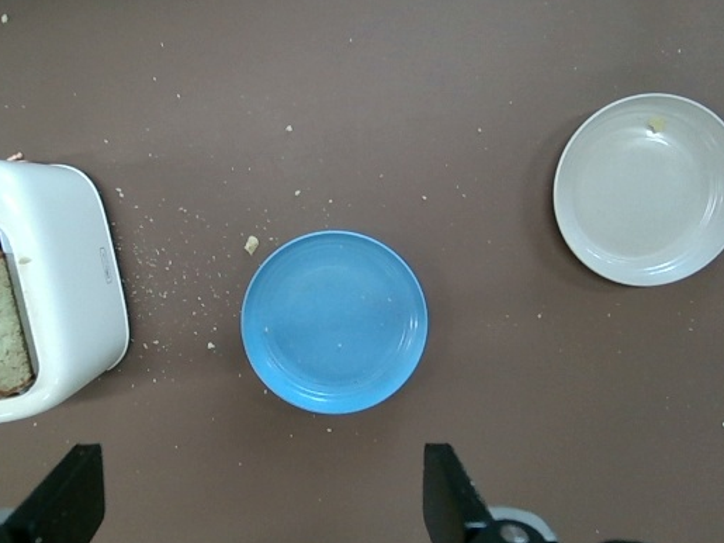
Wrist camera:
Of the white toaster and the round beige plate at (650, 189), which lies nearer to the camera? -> Closer: the white toaster
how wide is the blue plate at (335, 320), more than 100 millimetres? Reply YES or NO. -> YES.
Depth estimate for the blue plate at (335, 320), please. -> About 594 millimetres.
